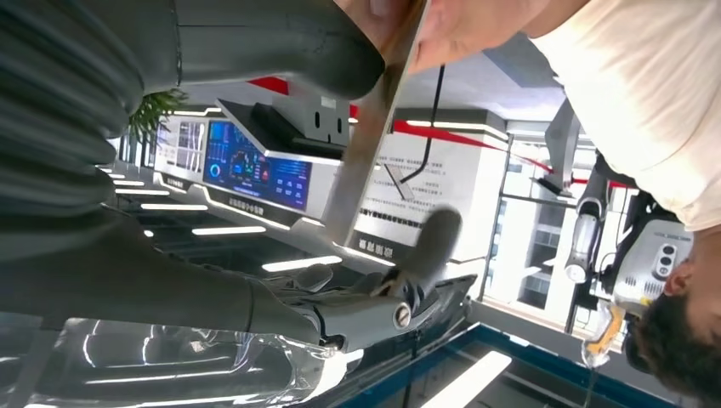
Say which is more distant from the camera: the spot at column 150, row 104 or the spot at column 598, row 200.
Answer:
The spot at column 150, row 104 lies farther out.
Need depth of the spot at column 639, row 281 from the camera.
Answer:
Close to 137 centimeters.
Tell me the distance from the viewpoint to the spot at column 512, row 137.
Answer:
Approximately 529 centimeters.
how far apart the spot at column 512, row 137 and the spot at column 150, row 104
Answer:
459 centimeters or so.
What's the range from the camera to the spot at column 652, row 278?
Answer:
Roughly 134 centimeters from the viewpoint.
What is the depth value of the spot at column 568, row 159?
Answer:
309 centimeters or so.
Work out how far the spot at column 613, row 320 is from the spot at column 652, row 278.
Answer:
They're about 27 centimeters apart.
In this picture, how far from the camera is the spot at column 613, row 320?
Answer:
Looks like 151 centimeters.
